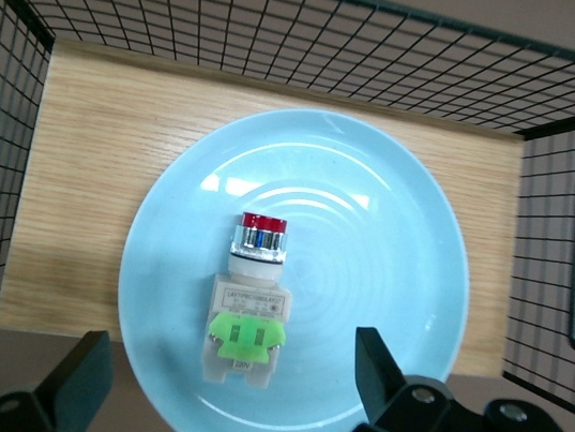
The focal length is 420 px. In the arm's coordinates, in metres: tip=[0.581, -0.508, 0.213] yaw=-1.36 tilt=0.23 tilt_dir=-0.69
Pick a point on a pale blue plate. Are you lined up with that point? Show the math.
Pale blue plate: at (376, 252)
Where the gripper would land: (228, 318)
Offset right in the image: about 0.086 m
Offset up in the image: about 0.025 m
Image right, in the arm's axes = (cos(yaw), sin(yaw)) = (cos(-1.36), sin(-1.36)) = (0.209, -0.978)
Image up, in the arm's axes = (-sin(yaw), cos(yaw)) = (0.978, 0.209)
Move = offset right * image right + offset up * image up = 0.086 * (0.209, -0.978) + 0.025 * (0.978, 0.209) = (0.042, -0.079) m
New position = tip + move = (0.581, -0.508) + (0.042, -0.079) = (0.623, -0.587) m
Length of the move = sqrt(0.042^2 + (-0.079)^2) = 0.089 m
Lined up (within 0.02 m)? 0.089 >= 0.02, so no
